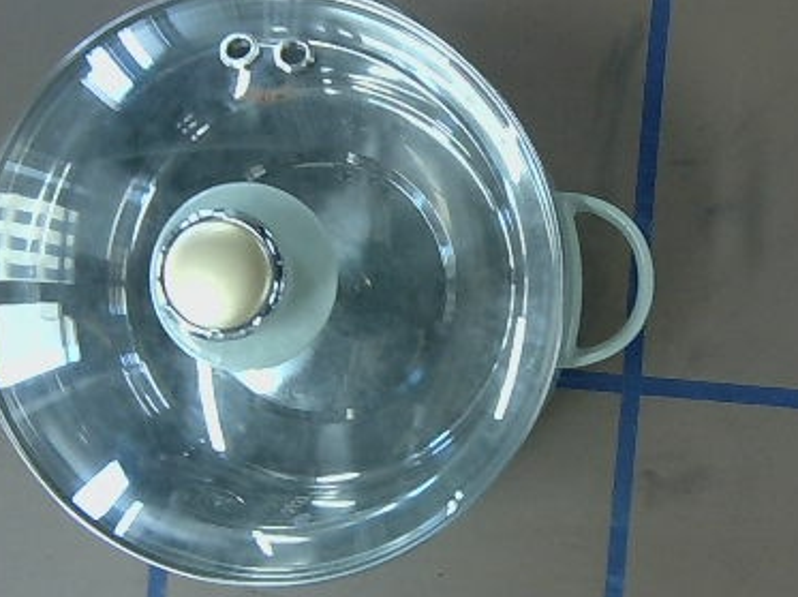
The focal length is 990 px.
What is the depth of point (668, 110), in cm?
52.4
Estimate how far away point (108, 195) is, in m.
0.438
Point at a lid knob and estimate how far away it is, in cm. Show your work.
Position in the image: (223, 266)
Edge pixels: (177, 231), (262, 315)
Size in pixels = sqrt((262 - 177)^2 + (315 - 231)^2) = 120 px
Real size: about 4.0 cm
Depth = focal length * real size / size in pixels = 990 * 4.0 / 120 = 33.0 cm
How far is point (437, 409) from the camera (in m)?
0.466
